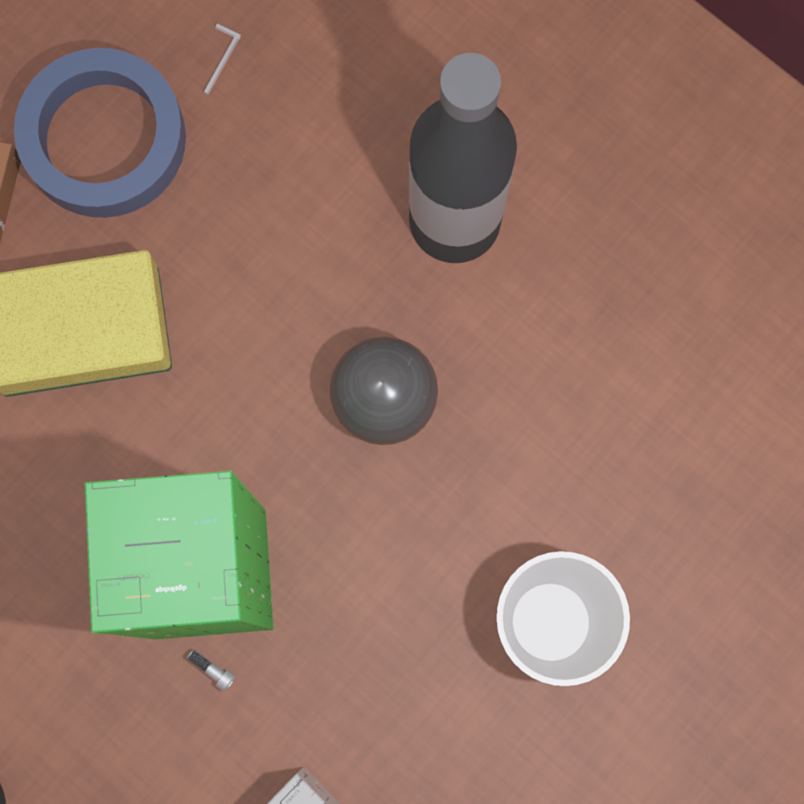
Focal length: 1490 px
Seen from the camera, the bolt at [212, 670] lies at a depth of 90.9 cm.
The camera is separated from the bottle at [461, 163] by 80.3 cm.
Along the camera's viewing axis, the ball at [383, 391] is 88.2 cm out.
